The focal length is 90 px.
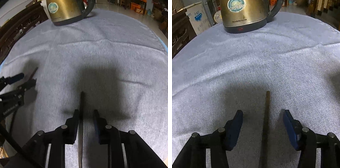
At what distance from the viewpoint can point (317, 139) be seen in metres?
0.06

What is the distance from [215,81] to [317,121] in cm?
19.8

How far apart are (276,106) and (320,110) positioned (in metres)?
0.07

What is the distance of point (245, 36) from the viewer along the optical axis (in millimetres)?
254

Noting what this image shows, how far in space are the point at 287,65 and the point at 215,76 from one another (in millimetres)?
148

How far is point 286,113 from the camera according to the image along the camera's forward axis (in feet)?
0.35

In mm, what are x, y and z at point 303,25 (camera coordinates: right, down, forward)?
(181, -234, 277)

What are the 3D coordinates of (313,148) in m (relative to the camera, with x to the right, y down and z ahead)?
(0.041, 0.047, 0.046)

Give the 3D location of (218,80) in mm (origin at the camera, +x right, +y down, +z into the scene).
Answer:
(-74, -8, 177)

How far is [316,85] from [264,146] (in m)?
0.14

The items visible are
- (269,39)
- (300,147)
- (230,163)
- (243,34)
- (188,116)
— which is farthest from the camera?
(243,34)

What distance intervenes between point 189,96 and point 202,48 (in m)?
0.17

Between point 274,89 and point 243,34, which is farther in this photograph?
point 243,34

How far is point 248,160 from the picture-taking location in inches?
3.85

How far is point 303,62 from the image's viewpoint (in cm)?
17.5

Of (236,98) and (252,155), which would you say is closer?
(252,155)

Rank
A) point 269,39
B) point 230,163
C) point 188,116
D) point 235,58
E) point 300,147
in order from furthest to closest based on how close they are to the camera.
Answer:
point 269,39 → point 235,58 → point 188,116 → point 230,163 → point 300,147

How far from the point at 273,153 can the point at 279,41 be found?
24.5 cm

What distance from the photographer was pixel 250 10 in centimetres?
21.3

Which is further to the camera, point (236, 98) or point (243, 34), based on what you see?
point (243, 34)

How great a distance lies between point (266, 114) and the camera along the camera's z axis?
131 mm

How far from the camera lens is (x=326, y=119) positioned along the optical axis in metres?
0.11

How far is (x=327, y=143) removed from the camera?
0.158 ft
